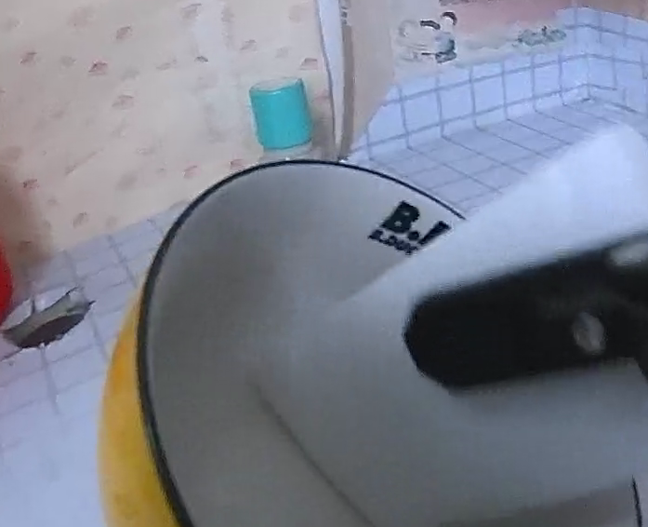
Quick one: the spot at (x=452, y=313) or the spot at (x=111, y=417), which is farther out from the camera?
the spot at (x=452, y=313)

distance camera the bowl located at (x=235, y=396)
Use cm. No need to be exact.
13 cm

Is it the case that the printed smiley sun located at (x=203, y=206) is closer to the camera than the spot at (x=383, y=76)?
not in frame

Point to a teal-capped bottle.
(x=282, y=115)

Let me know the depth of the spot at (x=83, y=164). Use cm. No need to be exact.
35 cm

